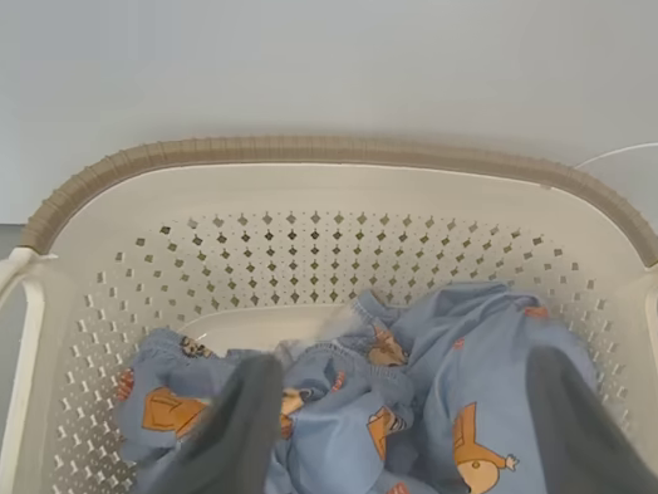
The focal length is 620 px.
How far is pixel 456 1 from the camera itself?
0.230 metres

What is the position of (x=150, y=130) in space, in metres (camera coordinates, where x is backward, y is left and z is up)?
(-0.300, 0.081, 0.053)

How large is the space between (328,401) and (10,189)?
0.205 meters

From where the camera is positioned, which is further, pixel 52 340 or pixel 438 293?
pixel 438 293

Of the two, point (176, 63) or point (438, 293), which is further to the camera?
point (438, 293)

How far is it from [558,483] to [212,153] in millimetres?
234

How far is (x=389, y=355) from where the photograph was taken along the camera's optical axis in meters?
0.349

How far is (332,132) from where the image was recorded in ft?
0.985

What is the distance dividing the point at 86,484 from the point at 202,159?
14.7 cm

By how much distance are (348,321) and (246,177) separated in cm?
11.5

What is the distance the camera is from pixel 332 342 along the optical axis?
35.1 cm

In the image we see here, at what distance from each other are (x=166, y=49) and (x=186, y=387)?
0.465 feet

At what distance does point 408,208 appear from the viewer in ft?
1.060

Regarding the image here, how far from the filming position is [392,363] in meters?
0.348

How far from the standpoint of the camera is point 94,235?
0.283m

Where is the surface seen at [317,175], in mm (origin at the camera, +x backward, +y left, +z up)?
(-303, 5, 34)

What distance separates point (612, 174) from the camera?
0.339 metres

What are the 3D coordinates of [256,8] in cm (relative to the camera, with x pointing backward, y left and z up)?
(-23.4, 2.6, 8.7)

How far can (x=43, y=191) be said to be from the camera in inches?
13.66

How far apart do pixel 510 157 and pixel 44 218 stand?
0.208 meters

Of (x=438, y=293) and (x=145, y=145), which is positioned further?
(x=438, y=293)
